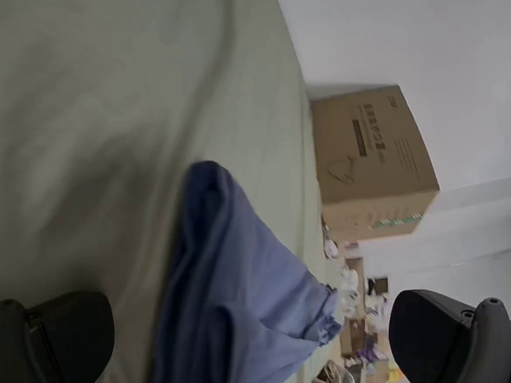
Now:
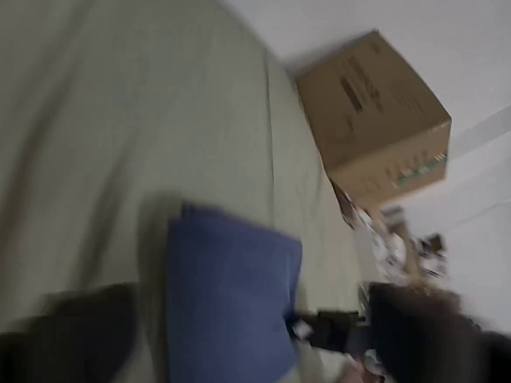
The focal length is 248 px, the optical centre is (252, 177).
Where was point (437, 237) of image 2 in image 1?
[384, 280]
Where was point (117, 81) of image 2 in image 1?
[234, 91]
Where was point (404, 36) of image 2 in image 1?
[419, 99]
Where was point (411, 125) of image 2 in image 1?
[405, 184]
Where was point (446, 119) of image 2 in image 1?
[435, 189]
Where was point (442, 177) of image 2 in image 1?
[410, 231]
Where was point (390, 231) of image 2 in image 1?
[347, 265]
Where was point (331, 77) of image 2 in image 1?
[344, 116]
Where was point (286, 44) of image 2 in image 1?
[316, 71]
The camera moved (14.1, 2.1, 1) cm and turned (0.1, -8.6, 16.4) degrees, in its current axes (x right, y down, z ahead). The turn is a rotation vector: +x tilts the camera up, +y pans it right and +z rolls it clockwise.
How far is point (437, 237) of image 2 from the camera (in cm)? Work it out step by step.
Match in image 1: (384, 280)
Lens distortion: too large to triangulate
Depth: about 235.5 cm
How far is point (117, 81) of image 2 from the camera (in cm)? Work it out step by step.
Match in image 1: (234, 91)
Lens distortion: too large to triangulate
Depth: about 23.4 cm
